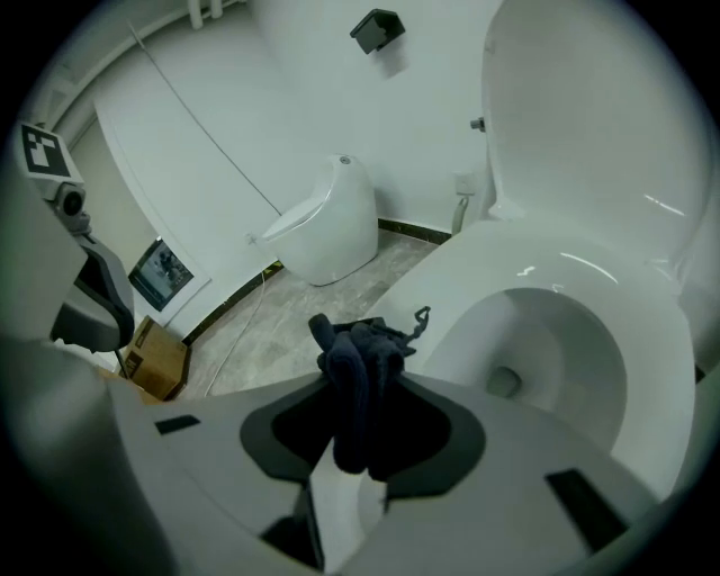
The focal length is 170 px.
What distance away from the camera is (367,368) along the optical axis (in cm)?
9.1

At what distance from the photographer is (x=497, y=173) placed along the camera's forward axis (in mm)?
199

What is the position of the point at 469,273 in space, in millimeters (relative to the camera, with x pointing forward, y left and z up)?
(183, -127, 19)

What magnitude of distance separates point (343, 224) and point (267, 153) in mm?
1045

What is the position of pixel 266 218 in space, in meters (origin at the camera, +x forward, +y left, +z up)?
(1.277, 0.830, 0.607)

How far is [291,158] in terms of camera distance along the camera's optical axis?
1.132m

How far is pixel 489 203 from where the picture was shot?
236 mm

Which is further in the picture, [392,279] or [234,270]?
[234,270]

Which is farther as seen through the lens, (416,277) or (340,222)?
(340,222)

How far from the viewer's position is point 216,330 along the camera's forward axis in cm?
120.5

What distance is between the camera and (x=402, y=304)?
18.0cm

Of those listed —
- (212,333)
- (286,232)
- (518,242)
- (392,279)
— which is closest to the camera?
(518,242)

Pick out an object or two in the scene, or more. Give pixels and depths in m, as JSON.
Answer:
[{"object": "bunched dark blue cloth", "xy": [357, 359], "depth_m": 0.092}]

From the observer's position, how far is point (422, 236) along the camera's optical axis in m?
0.972

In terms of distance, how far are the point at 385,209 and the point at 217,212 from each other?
4.343ft

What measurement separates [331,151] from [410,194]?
810mm

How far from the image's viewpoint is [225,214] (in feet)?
3.567

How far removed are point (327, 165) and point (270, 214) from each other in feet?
2.610
